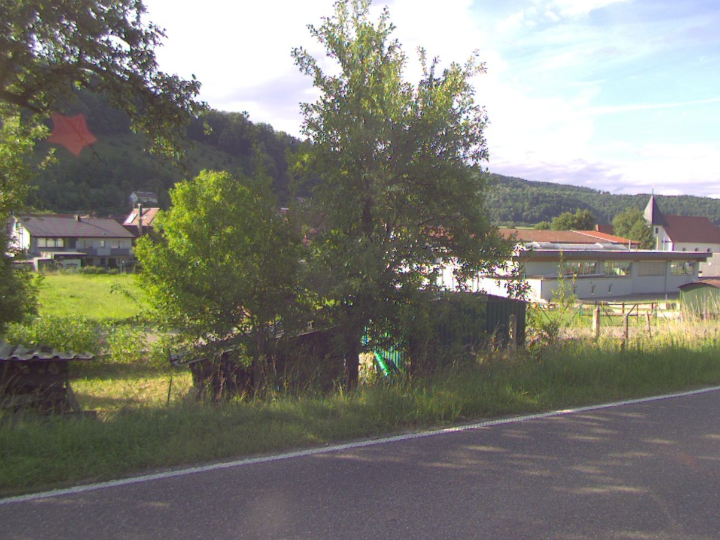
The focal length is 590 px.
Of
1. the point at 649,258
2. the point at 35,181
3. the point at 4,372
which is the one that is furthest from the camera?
the point at 649,258

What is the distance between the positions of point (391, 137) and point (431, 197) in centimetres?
125

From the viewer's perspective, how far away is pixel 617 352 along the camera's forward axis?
8653 millimetres

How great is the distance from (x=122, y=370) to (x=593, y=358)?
33.9 feet

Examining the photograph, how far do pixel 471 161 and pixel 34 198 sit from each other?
7.68 metres

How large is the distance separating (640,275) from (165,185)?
56.7m

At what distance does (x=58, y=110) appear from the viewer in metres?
8.61

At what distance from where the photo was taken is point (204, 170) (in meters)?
37.5

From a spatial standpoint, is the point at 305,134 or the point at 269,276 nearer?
the point at 269,276

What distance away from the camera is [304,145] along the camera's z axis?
28.1ft

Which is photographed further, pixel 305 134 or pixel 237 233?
pixel 305 134

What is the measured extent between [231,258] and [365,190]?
2034 mm

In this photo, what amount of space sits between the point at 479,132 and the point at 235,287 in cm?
373

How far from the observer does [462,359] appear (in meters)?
8.65

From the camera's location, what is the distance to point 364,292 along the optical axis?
25.4 feet

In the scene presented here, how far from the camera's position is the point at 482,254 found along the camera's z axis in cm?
788

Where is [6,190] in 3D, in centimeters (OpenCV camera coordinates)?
(-590, -126, 966)

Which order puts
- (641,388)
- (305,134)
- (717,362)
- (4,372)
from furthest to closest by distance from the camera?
(717,362) > (305,134) > (641,388) > (4,372)

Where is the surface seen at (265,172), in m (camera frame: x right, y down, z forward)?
(-1.40, -1.39, 8.72)

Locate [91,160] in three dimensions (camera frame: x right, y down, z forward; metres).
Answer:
(-4.16, -1.63, 9.04)

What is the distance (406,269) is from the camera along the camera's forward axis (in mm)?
8474

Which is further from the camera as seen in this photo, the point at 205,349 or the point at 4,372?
the point at 205,349

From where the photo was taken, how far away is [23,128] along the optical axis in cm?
940
